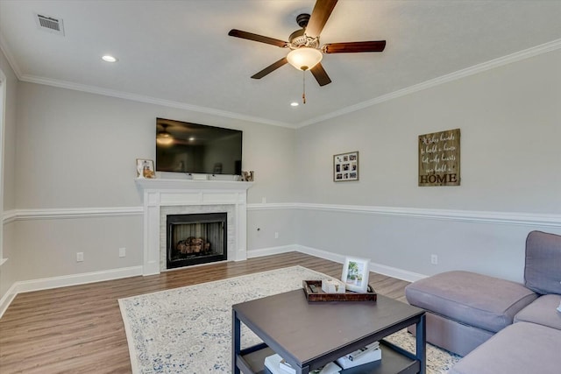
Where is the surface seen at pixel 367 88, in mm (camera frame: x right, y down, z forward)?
(1177, -1337, 3785)

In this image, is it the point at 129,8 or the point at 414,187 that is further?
the point at 414,187

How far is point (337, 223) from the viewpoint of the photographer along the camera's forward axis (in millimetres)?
4863

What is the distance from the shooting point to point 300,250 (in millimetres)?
5648

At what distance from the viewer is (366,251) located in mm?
4344

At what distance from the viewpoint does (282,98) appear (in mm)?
4211

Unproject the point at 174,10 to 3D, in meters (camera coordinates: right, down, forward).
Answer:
(-0.83, -1.38, 2.19)

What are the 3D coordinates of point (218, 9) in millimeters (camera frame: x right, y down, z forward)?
(-478, -1376, 2170)

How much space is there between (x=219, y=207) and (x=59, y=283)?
2.35m

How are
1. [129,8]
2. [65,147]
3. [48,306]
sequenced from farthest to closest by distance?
[65,147], [48,306], [129,8]

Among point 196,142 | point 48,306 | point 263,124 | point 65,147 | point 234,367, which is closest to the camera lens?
point 234,367

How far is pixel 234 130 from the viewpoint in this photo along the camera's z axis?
496 cm

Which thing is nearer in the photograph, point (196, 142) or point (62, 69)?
point (62, 69)

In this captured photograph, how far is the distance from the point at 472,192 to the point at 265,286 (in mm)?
2697

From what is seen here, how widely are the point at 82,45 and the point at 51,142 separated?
1.54 metres

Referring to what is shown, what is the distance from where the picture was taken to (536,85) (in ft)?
9.08

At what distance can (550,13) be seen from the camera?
220cm

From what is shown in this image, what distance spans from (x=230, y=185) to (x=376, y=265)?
2684 millimetres

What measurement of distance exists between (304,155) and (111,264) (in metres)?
3.72

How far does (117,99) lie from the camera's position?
157 inches

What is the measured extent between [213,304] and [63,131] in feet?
9.71

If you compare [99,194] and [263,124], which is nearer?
[99,194]

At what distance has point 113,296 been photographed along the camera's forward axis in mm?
3262
